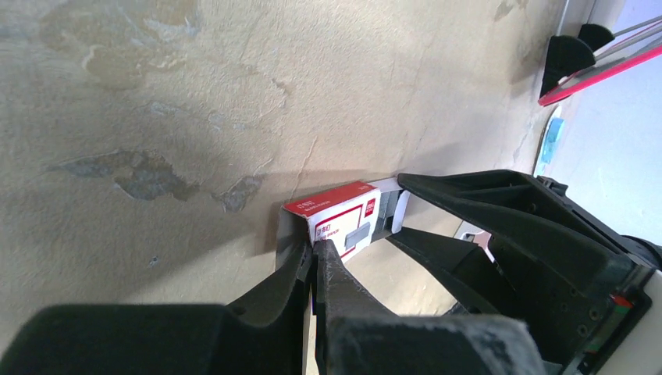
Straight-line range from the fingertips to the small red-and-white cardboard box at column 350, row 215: 0.029 m.
